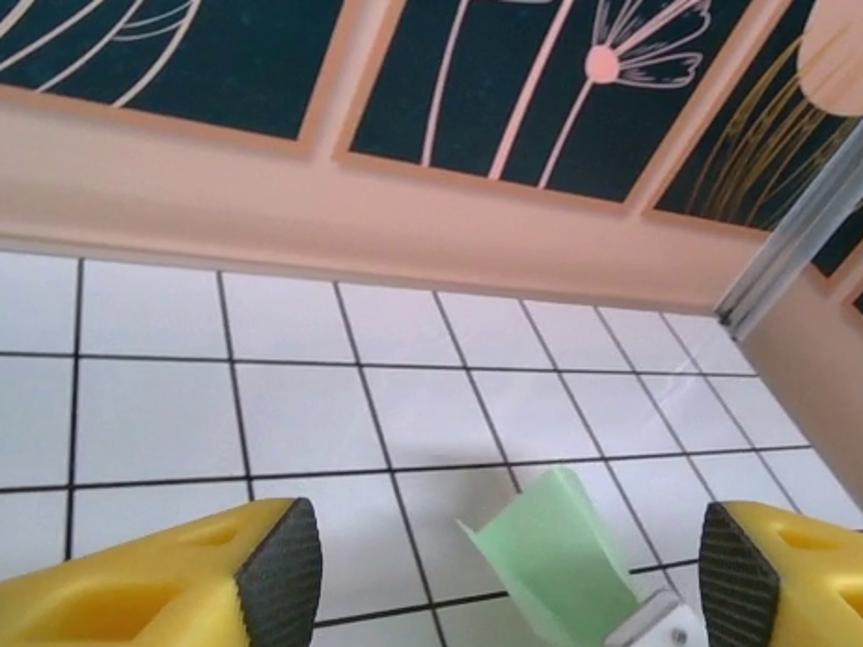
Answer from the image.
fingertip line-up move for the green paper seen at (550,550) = right 3 centimetres and down 26 centimetres
